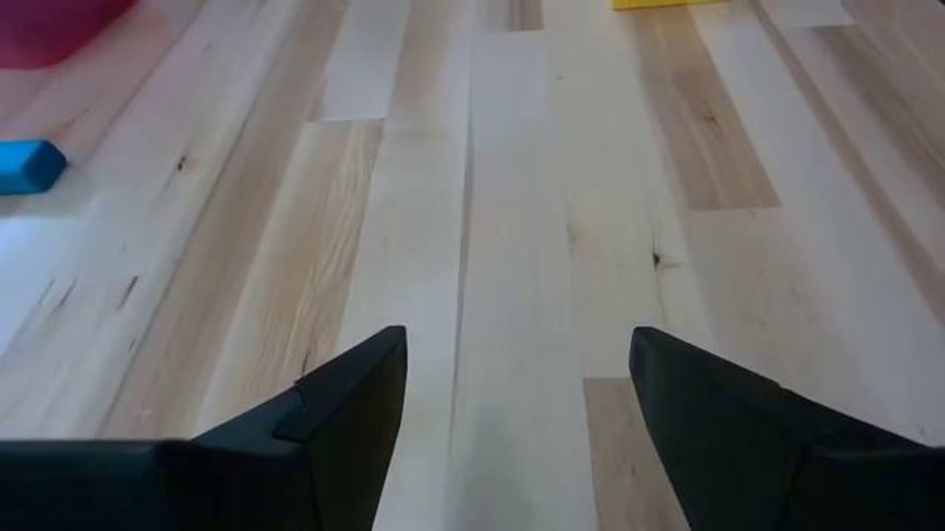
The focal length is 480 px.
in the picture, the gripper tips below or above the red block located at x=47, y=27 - Below.
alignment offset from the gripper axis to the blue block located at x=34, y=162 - Left by 226mm, up by 26mm.
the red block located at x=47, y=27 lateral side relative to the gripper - Left.
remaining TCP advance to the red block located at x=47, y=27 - 238mm.
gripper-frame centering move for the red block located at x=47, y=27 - Left by 283mm, up by 98mm.
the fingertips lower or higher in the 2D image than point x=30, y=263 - Lower.
